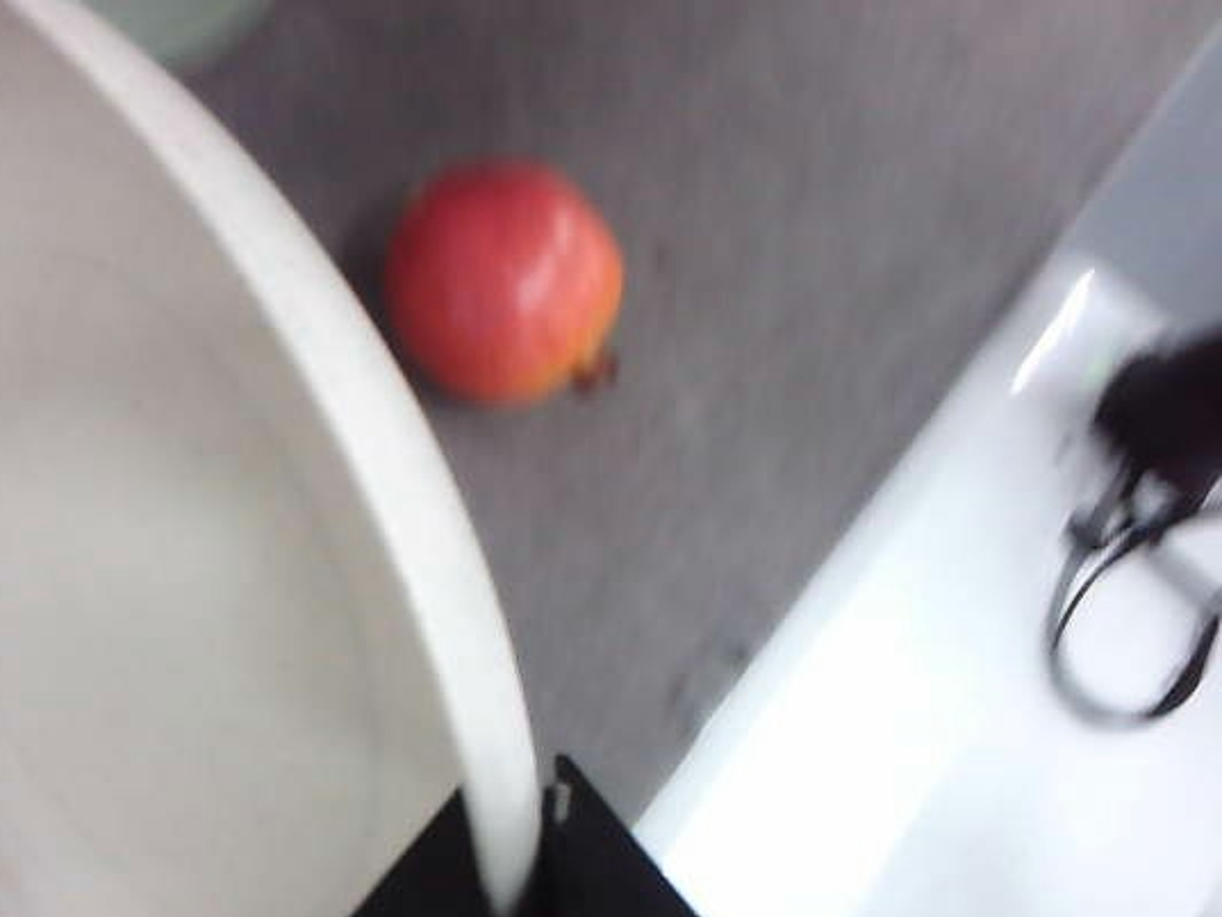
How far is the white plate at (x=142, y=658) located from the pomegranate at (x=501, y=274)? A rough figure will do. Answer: Approximately 199 mm.
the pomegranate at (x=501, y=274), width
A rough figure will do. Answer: The pomegranate at (x=501, y=274): about 79 mm.
